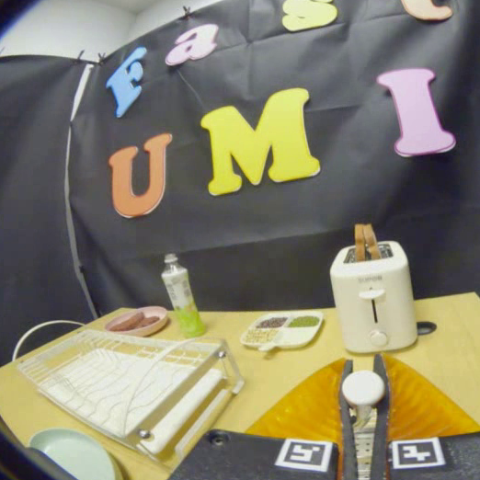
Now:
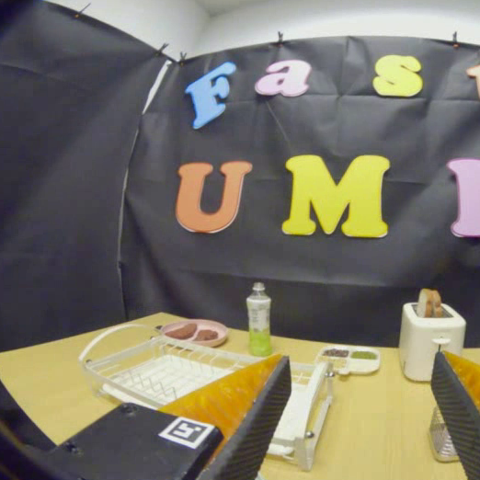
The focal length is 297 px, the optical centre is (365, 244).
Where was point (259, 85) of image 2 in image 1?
[169, 58]
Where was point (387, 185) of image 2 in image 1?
[310, 116]
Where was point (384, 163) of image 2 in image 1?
[303, 94]
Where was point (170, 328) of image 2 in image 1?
[117, 322]
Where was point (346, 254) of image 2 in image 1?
[279, 203]
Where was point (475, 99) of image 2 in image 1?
[401, 13]
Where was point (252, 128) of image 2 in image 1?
[168, 99]
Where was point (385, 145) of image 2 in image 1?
[302, 77]
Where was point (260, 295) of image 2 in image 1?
[173, 267]
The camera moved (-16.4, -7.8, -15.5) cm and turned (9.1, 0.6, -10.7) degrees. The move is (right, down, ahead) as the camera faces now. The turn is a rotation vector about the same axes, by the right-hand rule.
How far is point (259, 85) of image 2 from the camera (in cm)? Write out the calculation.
Same point in image 1: (169, 58)
Lens distortion: too large to triangulate
Estimated depth: about 95.7 cm
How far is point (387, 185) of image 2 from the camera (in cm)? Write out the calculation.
Same point in image 1: (310, 116)
Lens distortion: too large to triangulate
Estimated depth: about 93.3 cm
